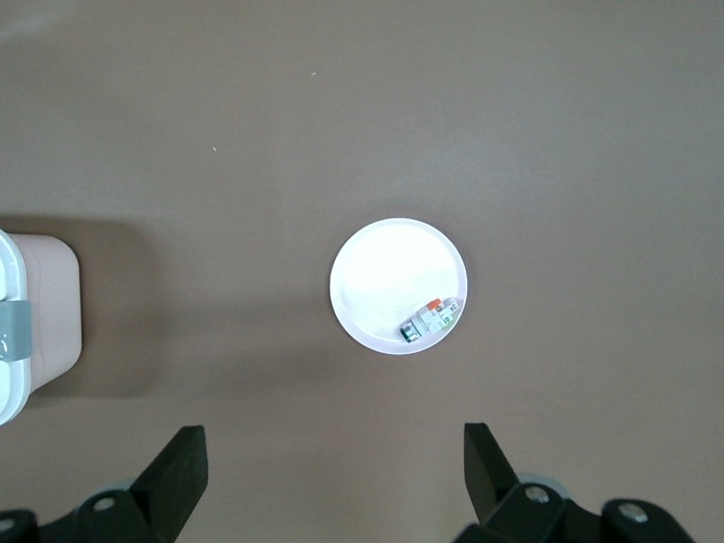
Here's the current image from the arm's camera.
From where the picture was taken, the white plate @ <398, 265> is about 59.9 cm away.
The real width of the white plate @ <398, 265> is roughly 18.4 cm.
